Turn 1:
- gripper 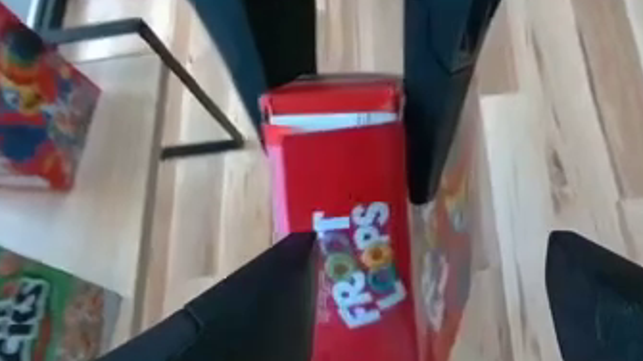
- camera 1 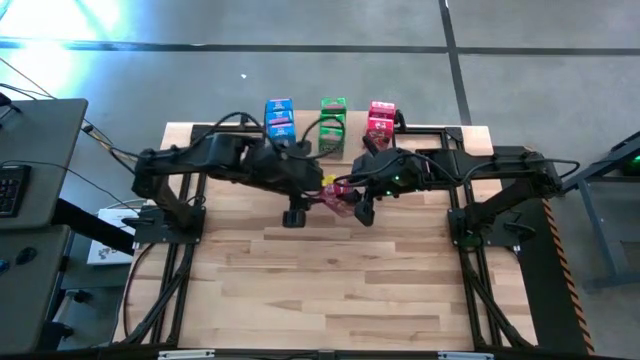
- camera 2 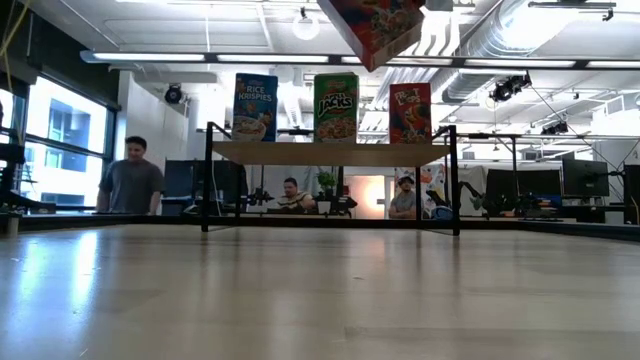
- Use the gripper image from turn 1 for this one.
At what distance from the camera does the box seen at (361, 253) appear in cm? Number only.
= 14.2
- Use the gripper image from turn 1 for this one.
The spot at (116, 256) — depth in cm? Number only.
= 37.0
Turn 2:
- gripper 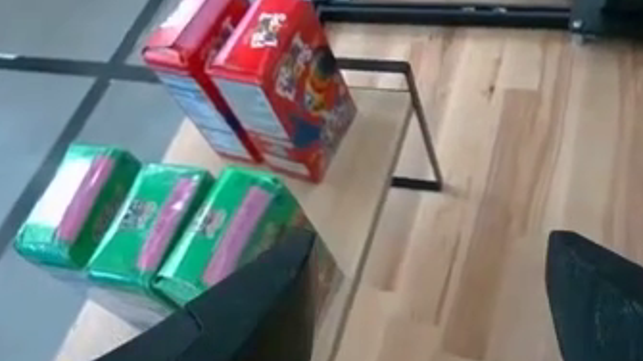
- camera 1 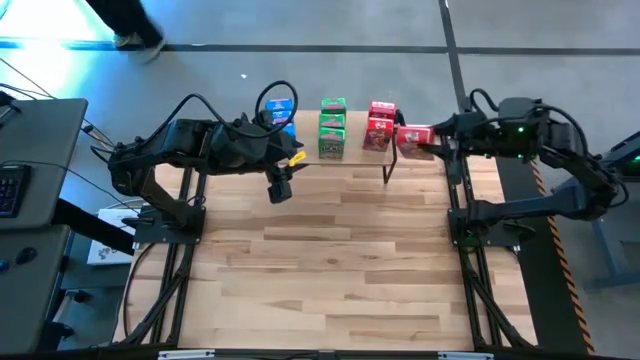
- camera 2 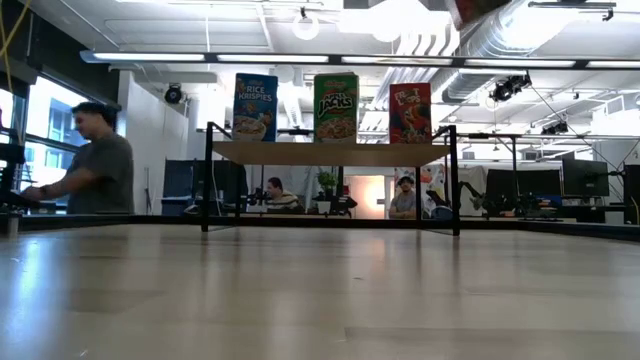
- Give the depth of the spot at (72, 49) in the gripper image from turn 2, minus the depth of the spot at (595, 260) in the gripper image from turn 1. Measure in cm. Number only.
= 234.5
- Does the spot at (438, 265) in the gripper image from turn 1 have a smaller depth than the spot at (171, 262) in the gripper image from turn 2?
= Yes
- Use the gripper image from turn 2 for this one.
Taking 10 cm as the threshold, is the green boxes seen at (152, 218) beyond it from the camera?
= Yes
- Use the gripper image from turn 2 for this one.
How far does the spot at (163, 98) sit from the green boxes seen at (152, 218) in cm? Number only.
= 185.0
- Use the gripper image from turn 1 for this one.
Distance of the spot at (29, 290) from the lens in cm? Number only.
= 29.3
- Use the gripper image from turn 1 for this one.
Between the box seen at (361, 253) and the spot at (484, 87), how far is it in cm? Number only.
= 40.2
